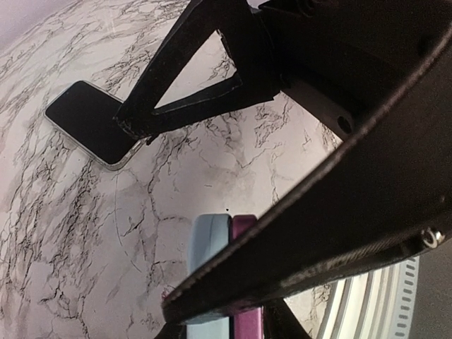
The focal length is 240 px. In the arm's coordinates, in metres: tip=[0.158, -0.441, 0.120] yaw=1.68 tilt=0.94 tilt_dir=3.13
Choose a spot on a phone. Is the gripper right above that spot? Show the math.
Phone: pixel (83, 111)
Going straight down, the gripper lands at: (212, 296)
Offset right in the image ≈ -0.164 m
Offset up in the image ≈ 0.186 m
Image right, in the arm's axes = (cos(yaw), sin(yaw)) = (cos(1.68), sin(1.68)) = (-0.109, 0.994)
Image up, in the arm's axes = (-sin(yaw), cos(yaw)) = (-0.994, -0.109)
Move = offset right × image right + offset up × image up = -0.164 × (-0.109, 0.994) + 0.186 × (-0.994, -0.109) = (-0.167, -0.183) m
Goal = tip + move = (0.158, -0.441) + (-0.167, -0.183) = (-0.009, -0.624) m
Length of the move = √((-0.167)² + (-0.183)²) = 0.248 m
Lined up (within 0.02 m)? 0.248 ≥ 0.02, so no
